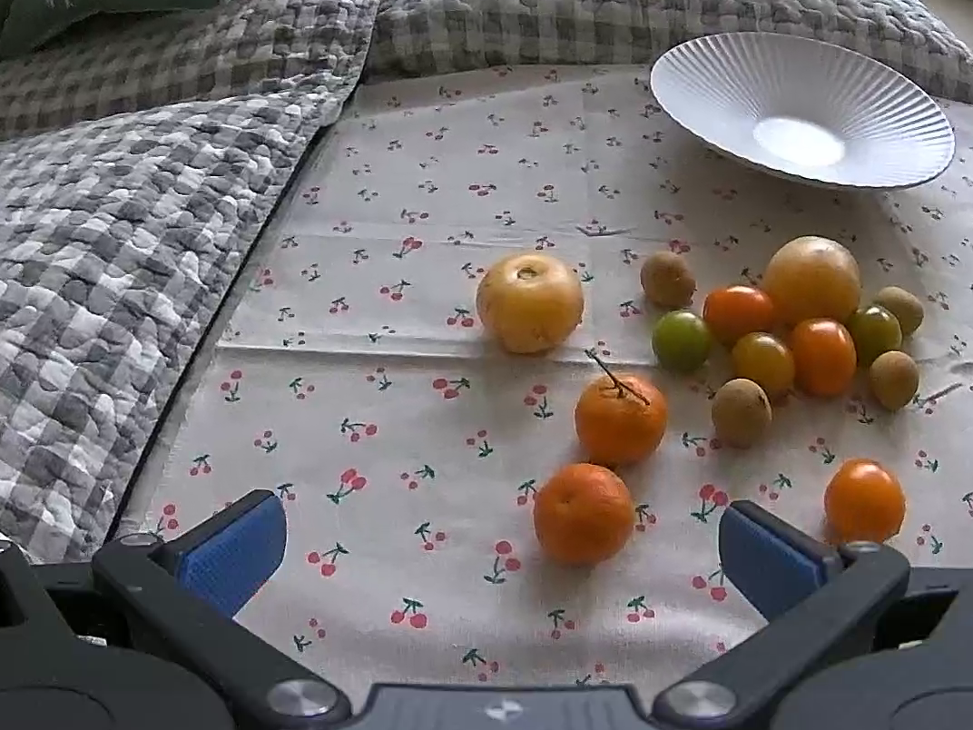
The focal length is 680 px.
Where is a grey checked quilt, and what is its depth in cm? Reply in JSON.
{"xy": [525, 1], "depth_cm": 50.0}
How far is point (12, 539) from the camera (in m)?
0.222
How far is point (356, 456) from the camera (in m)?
0.295
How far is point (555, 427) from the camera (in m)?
0.298
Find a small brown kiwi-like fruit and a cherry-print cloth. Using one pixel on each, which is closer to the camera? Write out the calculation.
Small brown kiwi-like fruit: pixel (742, 407), depth ~ 27.3 cm
Cherry-print cloth: pixel (469, 423), depth ~ 30.3 cm
Comparison: 27.3 < 30.3
Answer: small brown kiwi-like fruit
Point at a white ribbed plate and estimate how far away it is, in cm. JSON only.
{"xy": [797, 108], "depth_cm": 44.9}
